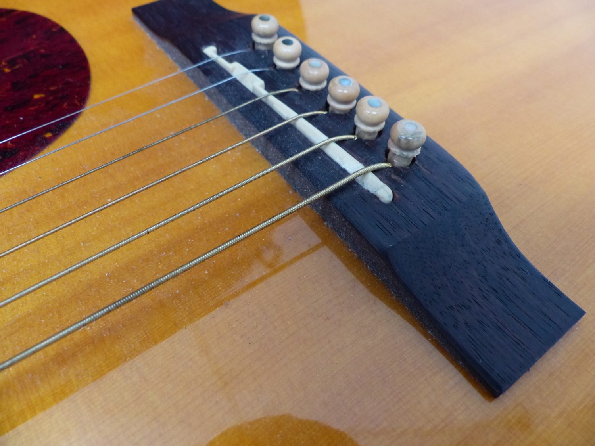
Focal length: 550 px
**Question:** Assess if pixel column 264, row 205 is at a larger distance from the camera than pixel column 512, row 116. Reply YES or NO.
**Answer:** NO

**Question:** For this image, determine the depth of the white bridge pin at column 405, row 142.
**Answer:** around 0.111m

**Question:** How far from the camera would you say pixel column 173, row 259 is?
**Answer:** around 0.114m

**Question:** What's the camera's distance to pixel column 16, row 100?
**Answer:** around 0.145m

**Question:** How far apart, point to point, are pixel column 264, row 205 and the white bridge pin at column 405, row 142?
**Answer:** around 0.034m

